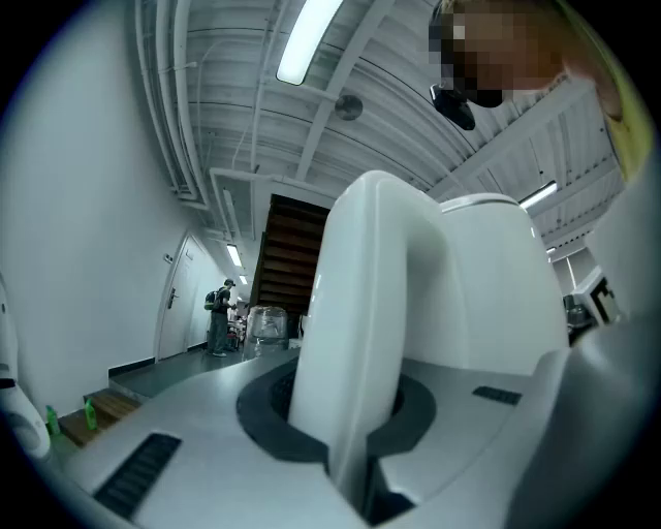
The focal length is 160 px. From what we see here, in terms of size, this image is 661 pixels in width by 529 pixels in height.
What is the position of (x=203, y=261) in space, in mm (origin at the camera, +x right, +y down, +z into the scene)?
(-2758, -82, 2874)

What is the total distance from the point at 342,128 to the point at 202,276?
375.5 centimetres

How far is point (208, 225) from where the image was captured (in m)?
2.58

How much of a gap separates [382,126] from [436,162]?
67.4cm

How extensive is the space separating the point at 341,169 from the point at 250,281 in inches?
158.41

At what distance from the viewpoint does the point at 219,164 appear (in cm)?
156.9

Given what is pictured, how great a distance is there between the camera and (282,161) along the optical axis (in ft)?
5.45

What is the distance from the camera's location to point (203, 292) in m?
3.06

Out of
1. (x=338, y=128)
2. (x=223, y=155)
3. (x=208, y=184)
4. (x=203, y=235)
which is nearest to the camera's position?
(x=338, y=128)

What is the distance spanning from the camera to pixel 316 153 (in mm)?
1573

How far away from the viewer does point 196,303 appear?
2723 mm

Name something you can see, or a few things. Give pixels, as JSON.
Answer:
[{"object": "kettle handle", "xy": [362, 309]}]

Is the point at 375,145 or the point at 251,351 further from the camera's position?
the point at 251,351

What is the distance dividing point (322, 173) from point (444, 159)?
155.8 centimetres

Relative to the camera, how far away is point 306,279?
307.9cm

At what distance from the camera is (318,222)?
241.6 centimetres

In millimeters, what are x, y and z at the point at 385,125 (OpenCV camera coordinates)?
(501, -1261, 1075)

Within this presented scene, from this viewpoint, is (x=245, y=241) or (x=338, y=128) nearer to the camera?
(x=338, y=128)
